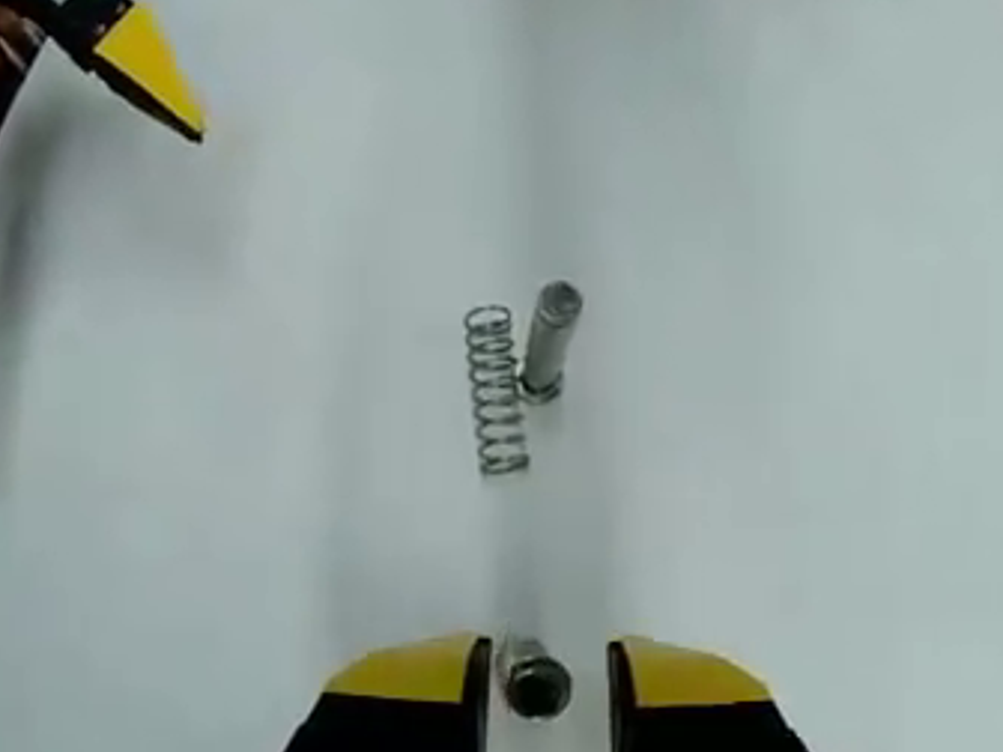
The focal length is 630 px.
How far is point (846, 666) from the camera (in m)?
0.185
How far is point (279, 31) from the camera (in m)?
0.262
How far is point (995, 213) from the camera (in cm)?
26.8
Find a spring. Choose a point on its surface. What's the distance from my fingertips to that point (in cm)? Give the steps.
Where the fingertips would meet: at (552, 657), depth ≈ 12.5 cm
Spring: at (488, 326), depth ≈ 21.6 cm
Ahead = object depth − fingertip depth = 21.6 − 12.5 = 9.1 cm
Right of the fingertips ≈ -2.0 cm
Down from the fingertips ≈ -7.6 cm
Total distance = √(ahead² + right² + down²) = √(9.1² + (-2.0)² + (-7.6)²) = 12.0 cm
